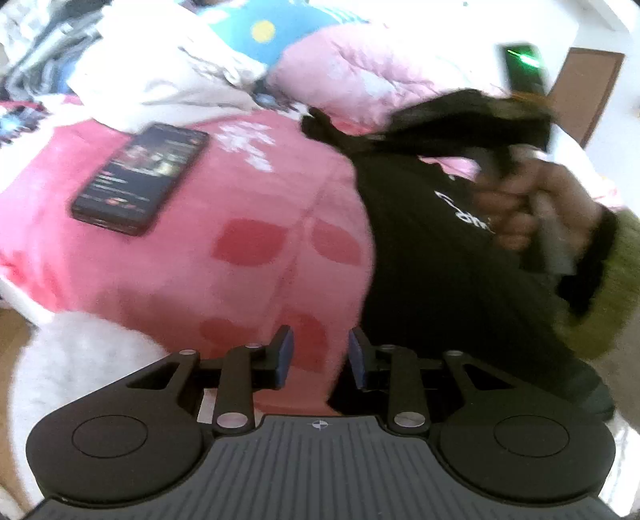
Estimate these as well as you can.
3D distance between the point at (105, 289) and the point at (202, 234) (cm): 8
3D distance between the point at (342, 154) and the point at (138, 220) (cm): 30
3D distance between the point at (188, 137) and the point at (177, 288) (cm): 17
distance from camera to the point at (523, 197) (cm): 17
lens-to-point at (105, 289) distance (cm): 15
